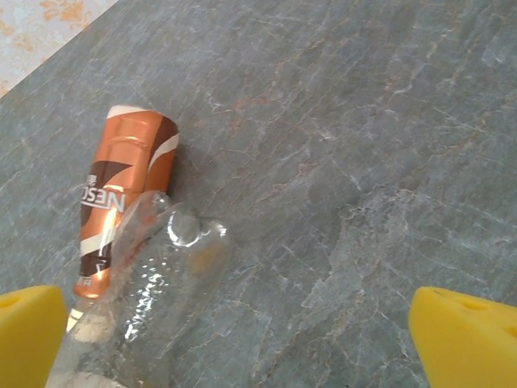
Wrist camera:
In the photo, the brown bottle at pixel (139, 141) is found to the left of the gripper.
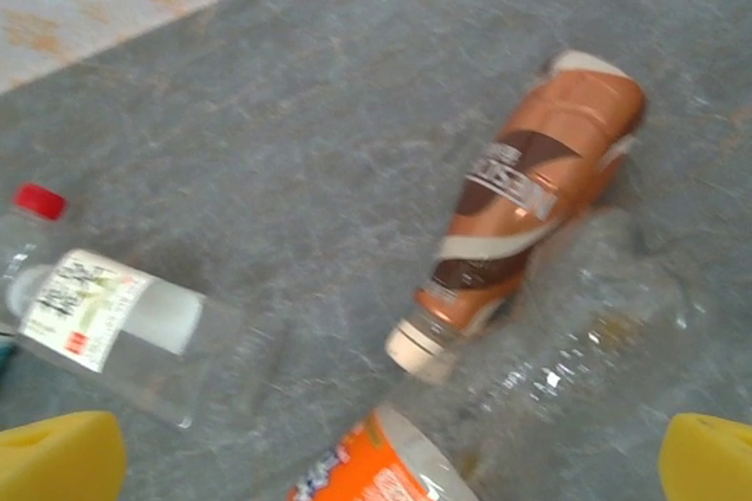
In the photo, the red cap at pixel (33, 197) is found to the left of the gripper.
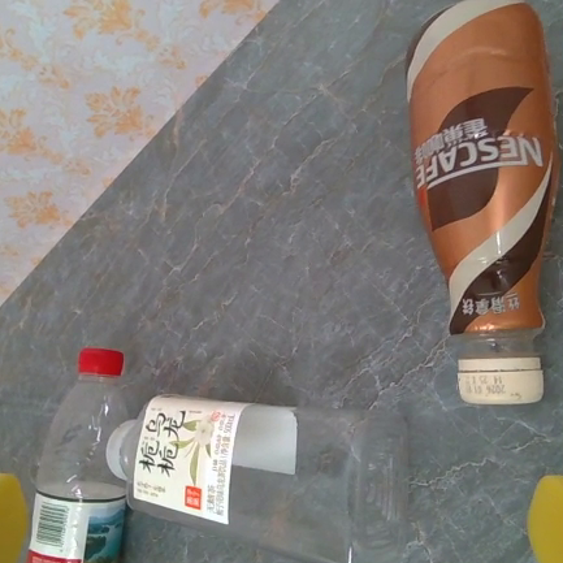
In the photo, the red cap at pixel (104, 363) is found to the left of the gripper.
